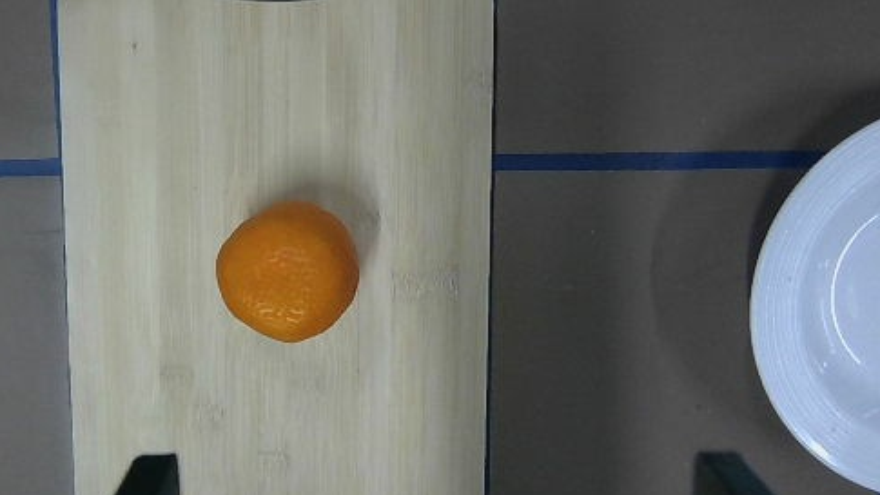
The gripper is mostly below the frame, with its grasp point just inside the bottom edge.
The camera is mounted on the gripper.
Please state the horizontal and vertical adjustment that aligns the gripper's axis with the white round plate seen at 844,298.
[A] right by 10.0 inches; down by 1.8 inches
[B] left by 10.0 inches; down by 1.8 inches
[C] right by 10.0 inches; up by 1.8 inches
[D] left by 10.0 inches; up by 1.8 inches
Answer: A
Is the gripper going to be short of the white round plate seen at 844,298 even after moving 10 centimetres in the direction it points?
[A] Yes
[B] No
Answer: A
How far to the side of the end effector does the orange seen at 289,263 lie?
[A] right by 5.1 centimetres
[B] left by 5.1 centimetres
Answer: B
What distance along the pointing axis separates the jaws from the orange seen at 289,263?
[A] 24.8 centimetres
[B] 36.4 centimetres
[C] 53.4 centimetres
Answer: A
